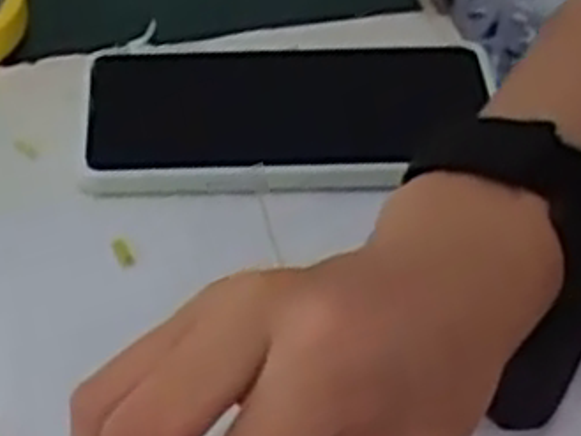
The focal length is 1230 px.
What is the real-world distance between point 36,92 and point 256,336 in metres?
0.25

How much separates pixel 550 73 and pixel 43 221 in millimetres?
186

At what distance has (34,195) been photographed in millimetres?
457

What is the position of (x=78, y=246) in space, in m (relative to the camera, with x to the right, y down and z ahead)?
(-0.077, 0.010, 0.440)

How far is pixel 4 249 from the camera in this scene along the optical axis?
1.430ft

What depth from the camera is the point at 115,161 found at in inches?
18.19

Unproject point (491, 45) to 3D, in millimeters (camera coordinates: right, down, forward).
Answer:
(114, -98, 708)

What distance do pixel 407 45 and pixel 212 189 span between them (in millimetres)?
121

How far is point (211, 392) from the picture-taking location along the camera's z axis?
280mm

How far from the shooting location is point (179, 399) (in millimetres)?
278

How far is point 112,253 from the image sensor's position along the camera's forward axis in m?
0.44

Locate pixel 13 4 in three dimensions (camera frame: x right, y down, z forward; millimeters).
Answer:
(-117, -90, 516)

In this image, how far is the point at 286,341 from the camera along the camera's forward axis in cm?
28.0

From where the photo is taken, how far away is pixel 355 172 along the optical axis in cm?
46.2

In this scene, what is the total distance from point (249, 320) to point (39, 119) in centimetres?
22.9

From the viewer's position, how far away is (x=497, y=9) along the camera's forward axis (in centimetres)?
71.7

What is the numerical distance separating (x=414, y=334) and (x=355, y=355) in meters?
0.02

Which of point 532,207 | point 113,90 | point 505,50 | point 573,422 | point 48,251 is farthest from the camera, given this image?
point 505,50

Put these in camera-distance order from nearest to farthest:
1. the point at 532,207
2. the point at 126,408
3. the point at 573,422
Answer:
the point at 126,408 → the point at 532,207 → the point at 573,422

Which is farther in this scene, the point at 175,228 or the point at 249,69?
the point at 249,69

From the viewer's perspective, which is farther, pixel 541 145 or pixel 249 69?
pixel 249 69

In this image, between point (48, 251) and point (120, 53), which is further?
point (120, 53)

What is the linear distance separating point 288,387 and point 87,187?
20.2 cm
